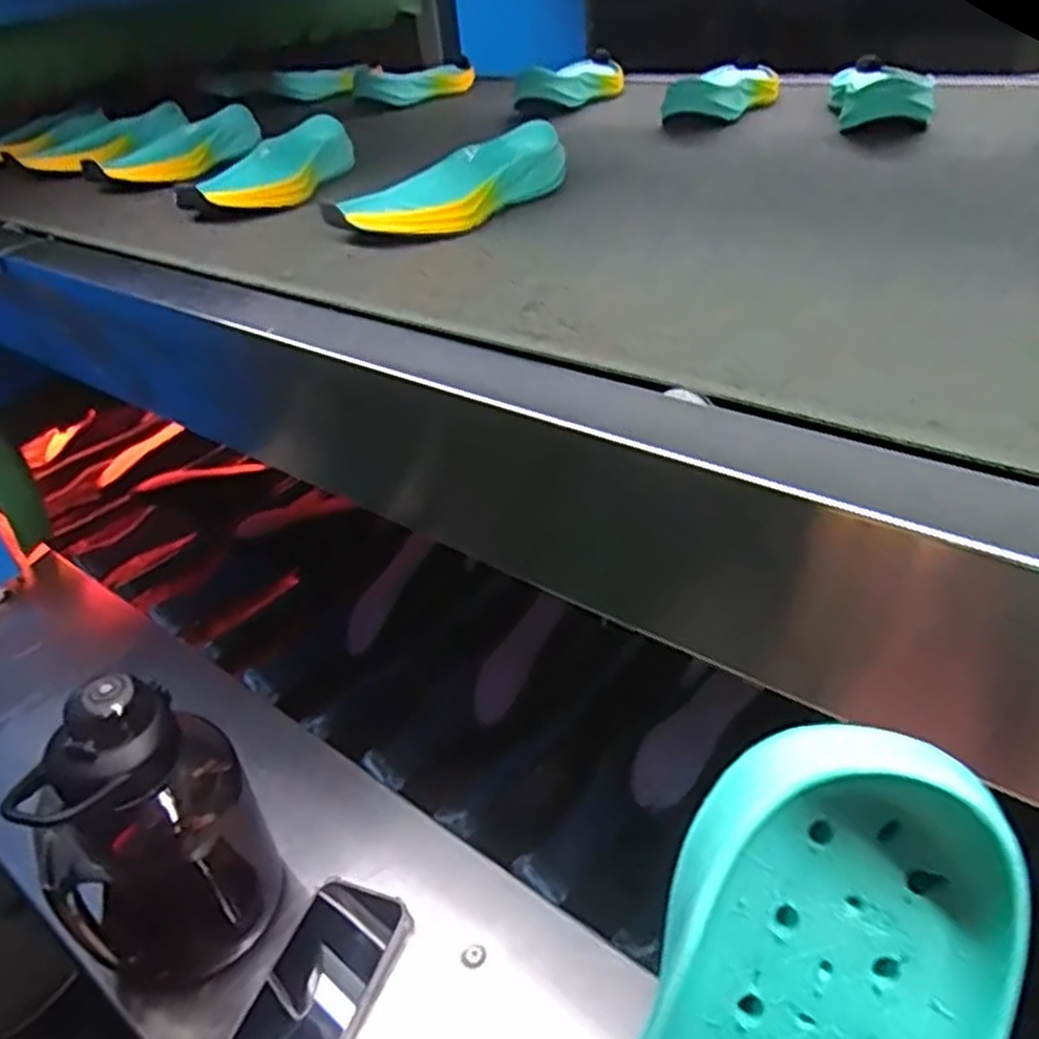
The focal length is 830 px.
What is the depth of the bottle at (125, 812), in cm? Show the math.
Edges: (71, 693), (220, 973)
Physical size ≈ 21.5 cm
Size in the image = sqrt((220 - 71)^2 + (973 - 693)^2) = 317 px
Depth = focal length * physical size / size in the image = 830 * 21.5 / 317 = 56.3 cm
